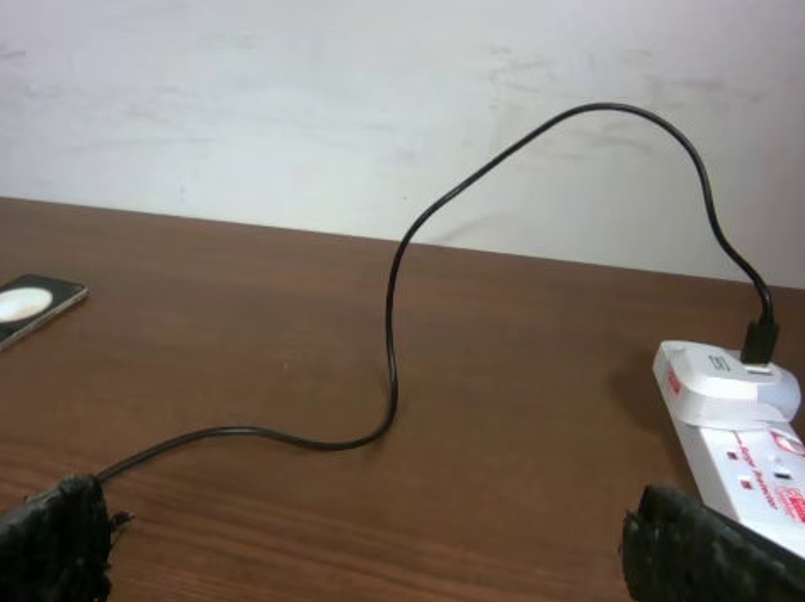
Input: In a per-half count of items, which half's total, right or left, does the white adapter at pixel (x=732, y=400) not add to? Answer in JSON.
Output: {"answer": "left"}
Input: Placing a thin print of this photo face up on a lightbox and looking down, which side would the white adapter appear on: right or left? Answer in JSON.
Output: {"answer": "right"}
